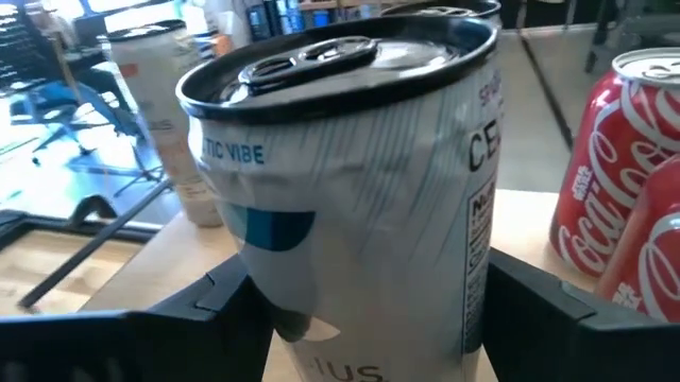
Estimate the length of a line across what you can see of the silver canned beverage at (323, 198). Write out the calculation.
True size ≈ 5.1 cm
Opposite edges: (219, 198), (493, 198)
Apparent size = 493 - 219 = 274 px
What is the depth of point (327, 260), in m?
0.061
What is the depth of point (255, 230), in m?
0.062
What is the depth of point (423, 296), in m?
0.066
